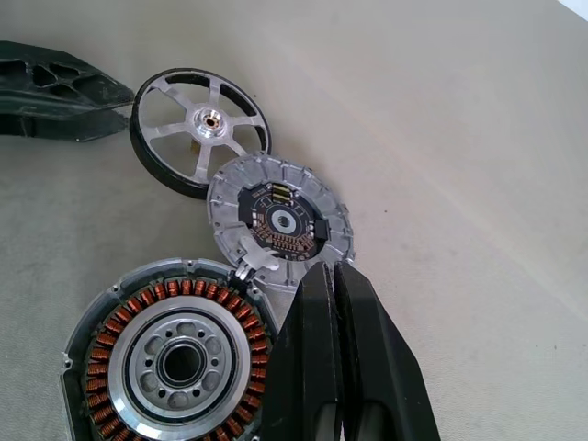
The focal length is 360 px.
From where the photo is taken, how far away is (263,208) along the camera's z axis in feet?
0.681

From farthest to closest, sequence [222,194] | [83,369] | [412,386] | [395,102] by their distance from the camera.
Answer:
[395,102] → [222,194] → [83,369] → [412,386]

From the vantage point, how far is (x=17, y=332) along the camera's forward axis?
165 millimetres

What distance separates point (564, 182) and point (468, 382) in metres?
0.211

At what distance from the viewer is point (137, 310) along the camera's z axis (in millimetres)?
159

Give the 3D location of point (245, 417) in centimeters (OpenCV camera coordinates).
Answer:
(-2.0, 8.3, 14.8)

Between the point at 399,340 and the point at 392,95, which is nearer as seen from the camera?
the point at 399,340

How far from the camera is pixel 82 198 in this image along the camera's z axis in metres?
0.203

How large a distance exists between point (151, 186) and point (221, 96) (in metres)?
0.079

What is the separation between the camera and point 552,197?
0.296m

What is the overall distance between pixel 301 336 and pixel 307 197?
16.3 cm

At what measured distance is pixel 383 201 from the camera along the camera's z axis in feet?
0.823

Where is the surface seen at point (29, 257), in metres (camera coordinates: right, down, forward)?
(-0.135, 0.021, 0.182)

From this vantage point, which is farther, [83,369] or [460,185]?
[460,185]

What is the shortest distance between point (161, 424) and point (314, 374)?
111 mm

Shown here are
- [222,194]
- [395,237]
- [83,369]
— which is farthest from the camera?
[395,237]

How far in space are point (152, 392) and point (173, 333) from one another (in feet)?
0.080

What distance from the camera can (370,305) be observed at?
0.076 meters

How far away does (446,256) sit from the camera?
0.239 meters

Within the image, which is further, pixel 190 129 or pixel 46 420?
pixel 190 129

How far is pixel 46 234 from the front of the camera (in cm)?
18.9

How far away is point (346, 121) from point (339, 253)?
12.0 centimetres

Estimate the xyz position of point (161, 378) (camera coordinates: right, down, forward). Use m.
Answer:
(-0.054, 0.066, 0.147)
